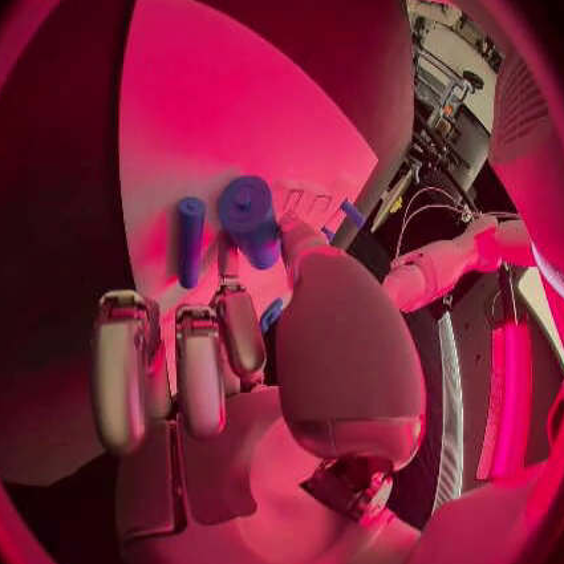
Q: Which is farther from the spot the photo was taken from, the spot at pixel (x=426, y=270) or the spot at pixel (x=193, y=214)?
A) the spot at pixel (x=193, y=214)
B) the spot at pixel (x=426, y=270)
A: B) the spot at pixel (x=426, y=270)
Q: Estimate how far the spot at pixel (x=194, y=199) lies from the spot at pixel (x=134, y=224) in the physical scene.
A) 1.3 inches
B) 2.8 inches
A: A) 1.3 inches
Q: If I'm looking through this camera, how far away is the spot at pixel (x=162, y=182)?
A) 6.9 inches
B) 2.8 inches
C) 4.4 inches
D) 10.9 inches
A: B) 2.8 inches
